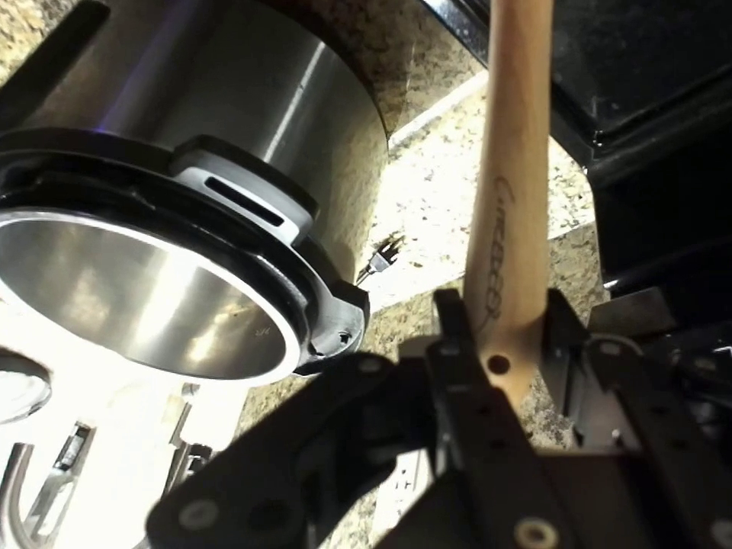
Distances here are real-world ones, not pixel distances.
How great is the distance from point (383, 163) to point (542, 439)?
246 mm

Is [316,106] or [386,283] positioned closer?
[316,106]

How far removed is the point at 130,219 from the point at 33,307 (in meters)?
0.165

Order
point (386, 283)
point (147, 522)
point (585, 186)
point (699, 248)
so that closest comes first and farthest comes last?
point (147, 522) → point (699, 248) → point (585, 186) → point (386, 283)

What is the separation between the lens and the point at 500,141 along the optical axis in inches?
6.45

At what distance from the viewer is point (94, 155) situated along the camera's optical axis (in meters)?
0.271

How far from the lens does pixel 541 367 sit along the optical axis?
0.533 feet

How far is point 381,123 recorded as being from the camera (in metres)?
0.404

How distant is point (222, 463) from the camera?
9.4cm

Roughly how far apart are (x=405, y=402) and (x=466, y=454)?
34 millimetres

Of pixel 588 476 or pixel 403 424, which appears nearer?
pixel 588 476

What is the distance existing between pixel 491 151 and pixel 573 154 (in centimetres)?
22.8

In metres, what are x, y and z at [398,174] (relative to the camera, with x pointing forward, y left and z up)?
(0.506, -0.030, 0.090)

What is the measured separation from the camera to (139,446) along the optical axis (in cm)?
103.9

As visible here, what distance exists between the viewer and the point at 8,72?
1.675 ft

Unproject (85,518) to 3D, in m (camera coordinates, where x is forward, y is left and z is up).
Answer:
(1.106, 0.535, -0.468)

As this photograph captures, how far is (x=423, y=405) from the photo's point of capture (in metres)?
0.119

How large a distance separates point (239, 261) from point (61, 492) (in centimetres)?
145.0

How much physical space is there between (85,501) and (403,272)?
905 millimetres

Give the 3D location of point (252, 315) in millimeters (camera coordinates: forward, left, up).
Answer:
(412, 82, -30)

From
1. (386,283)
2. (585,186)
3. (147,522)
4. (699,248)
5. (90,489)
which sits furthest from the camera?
(90,489)

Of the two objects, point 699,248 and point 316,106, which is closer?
point 699,248

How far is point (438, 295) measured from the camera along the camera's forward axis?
166 mm
